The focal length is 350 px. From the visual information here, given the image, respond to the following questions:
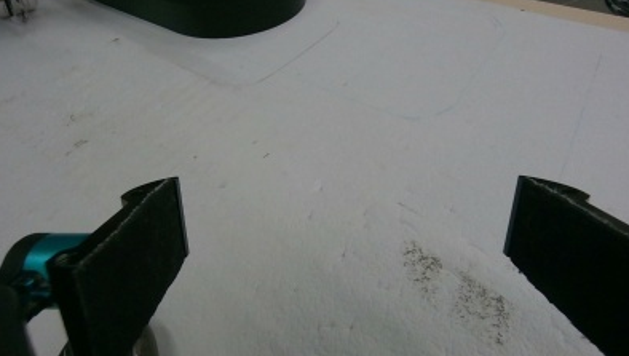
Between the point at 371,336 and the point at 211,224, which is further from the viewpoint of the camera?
the point at 211,224

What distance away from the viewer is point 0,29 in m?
0.34

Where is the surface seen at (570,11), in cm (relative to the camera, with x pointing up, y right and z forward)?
(15.2, 23.4, 31.9)

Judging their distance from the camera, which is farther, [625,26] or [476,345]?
[625,26]

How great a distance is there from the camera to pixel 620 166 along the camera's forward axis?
196 mm

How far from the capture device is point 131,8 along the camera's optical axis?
0.34 metres

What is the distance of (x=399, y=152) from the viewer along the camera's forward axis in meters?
0.21

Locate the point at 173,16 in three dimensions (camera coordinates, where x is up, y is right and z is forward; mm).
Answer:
(147, -129, 311)

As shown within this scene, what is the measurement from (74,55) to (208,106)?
0.16 m

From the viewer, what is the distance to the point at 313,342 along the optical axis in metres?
0.14

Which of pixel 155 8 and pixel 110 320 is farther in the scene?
pixel 155 8

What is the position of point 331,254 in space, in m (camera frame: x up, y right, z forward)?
(-0.037, 0.008, 0.166)

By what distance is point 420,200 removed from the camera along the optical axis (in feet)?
0.61

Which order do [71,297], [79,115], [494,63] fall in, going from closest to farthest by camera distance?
[71,297]
[79,115]
[494,63]

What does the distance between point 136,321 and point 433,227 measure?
0.14 meters

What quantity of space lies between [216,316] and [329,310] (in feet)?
0.16

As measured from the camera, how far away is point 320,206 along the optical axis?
0.608 feet

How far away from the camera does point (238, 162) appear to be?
20.9 cm

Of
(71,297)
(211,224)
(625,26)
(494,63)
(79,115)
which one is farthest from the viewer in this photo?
(625,26)

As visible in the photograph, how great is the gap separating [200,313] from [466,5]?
0.35 metres

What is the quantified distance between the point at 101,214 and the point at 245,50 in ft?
0.59

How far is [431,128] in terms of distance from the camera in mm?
222

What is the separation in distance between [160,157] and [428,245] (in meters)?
0.16
